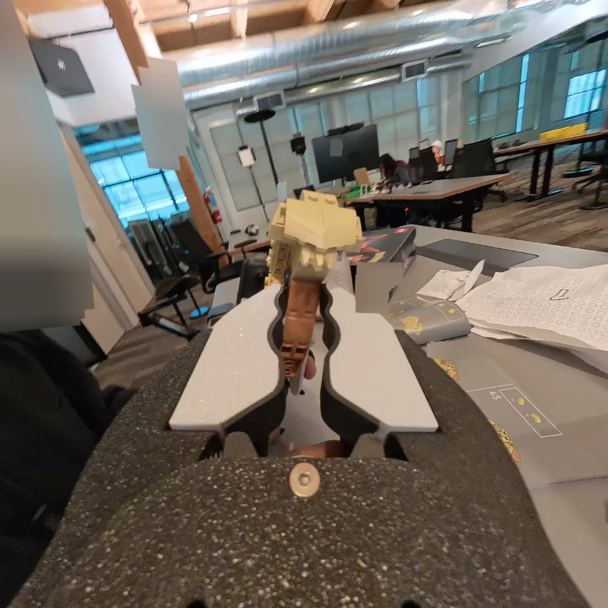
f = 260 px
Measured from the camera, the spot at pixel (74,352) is 71cm away.
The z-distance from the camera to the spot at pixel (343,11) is 399cm.
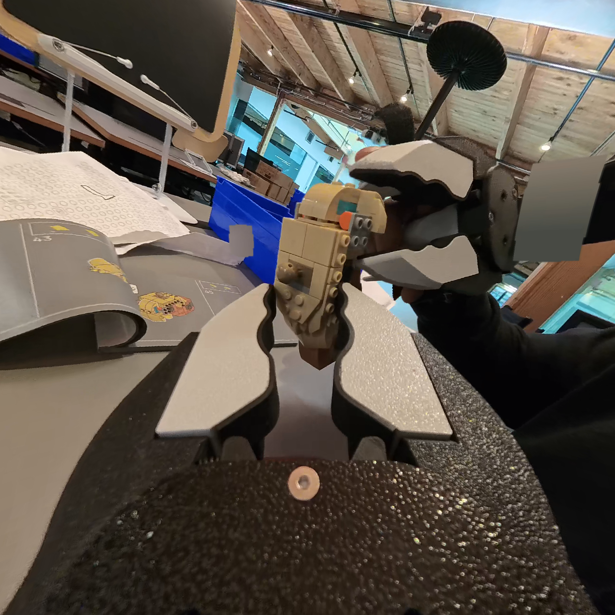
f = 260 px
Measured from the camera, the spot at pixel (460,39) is 119cm away.
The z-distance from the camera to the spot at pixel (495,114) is 405cm.
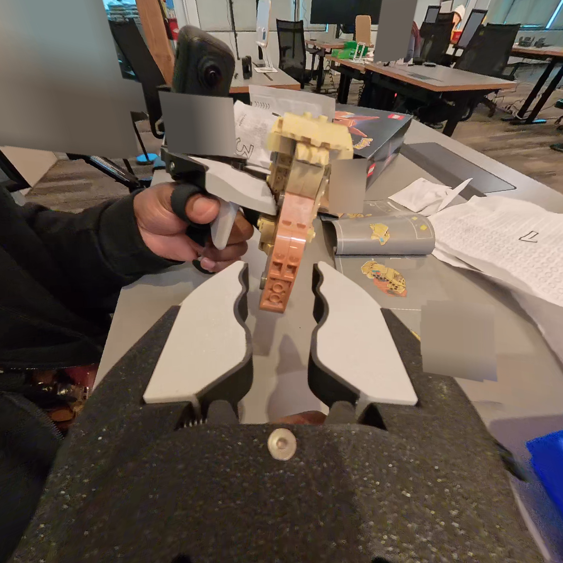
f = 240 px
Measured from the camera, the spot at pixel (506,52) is 231cm away.
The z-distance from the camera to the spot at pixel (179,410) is 6cm.
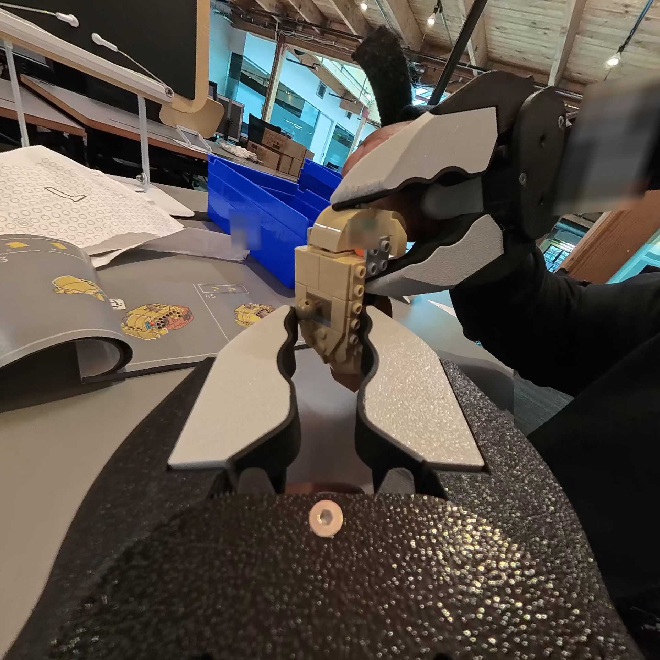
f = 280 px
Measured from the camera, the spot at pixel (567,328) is 31cm away.
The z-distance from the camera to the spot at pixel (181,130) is 160cm.
